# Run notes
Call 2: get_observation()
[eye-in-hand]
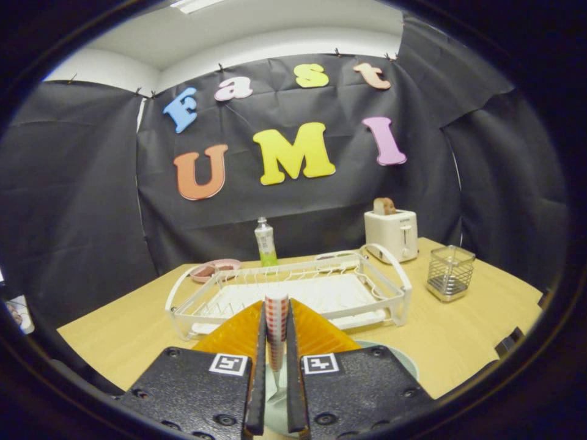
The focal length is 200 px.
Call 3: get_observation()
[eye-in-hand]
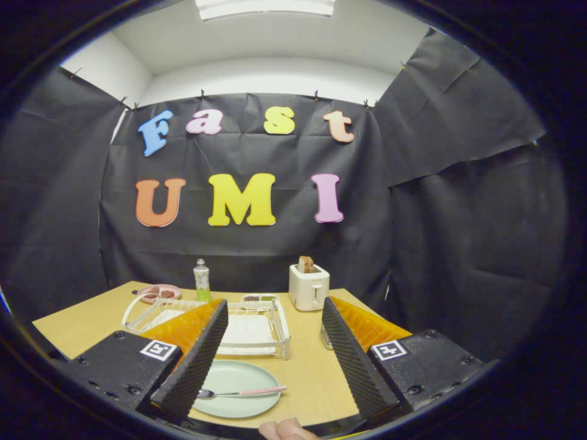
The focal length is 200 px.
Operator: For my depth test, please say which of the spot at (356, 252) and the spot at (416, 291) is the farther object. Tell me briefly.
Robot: the spot at (356, 252)
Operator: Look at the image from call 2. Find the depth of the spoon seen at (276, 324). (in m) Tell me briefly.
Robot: 0.102 m.
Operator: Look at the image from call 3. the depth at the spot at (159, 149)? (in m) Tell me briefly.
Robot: It's about 0.908 m away.
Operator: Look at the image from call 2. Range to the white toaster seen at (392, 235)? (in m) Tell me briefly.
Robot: 0.541 m.
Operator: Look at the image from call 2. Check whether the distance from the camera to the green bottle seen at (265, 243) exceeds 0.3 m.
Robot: yes
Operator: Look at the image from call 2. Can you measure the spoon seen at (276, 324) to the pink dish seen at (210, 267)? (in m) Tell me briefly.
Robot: Looks like 0.690 m.
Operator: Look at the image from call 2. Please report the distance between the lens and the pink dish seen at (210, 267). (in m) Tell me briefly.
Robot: Its depth is about 0.699 m.
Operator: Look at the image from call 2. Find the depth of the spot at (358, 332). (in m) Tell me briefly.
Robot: Looks like 0.270 m.
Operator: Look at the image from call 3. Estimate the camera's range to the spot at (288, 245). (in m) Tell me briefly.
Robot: Looks like 1.019 m.
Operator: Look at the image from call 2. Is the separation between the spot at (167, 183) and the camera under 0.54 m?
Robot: no
